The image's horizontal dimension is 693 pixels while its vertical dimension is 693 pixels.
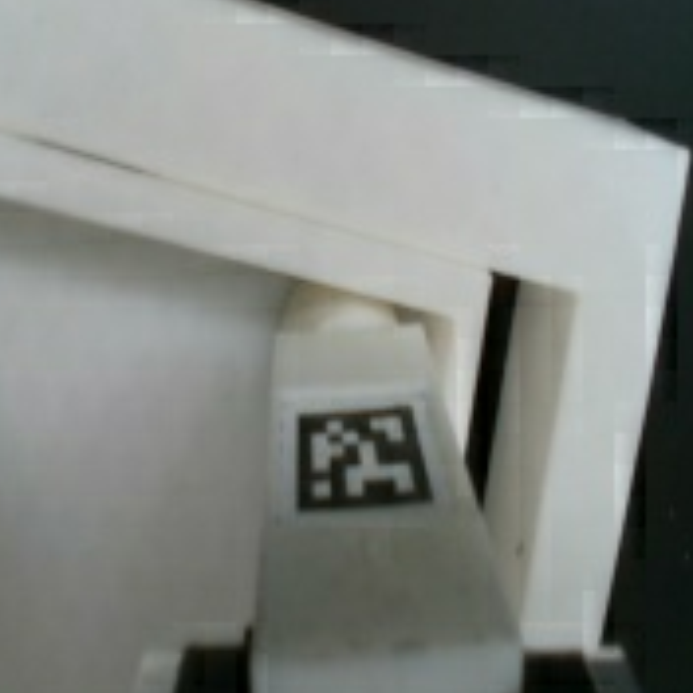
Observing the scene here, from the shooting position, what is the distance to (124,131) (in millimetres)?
119

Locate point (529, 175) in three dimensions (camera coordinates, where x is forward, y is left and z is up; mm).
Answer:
(129, -38, 20)

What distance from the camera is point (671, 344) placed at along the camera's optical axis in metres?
0.171

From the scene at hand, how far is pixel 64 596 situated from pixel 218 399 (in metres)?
0.052

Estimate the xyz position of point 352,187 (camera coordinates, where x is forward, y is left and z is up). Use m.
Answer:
(0.126, -0.001, 0.018)

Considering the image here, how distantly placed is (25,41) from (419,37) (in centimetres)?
8.5

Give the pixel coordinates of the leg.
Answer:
(372, 482)

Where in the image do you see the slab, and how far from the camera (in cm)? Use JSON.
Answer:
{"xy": [68, 403], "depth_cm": 15.5}

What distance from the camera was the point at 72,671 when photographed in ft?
0.551

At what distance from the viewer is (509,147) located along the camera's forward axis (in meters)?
0.128

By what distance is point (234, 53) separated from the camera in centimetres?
11.8

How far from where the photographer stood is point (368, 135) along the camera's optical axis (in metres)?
0.124

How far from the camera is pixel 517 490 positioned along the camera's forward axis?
155mm

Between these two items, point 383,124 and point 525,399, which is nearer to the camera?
point 383,124

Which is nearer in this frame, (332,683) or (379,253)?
(332,683)

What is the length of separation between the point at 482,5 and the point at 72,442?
0.118 metres

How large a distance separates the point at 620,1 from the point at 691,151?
3.0 centimetres

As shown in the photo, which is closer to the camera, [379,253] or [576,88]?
[379,253]

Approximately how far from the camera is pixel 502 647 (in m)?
0.070
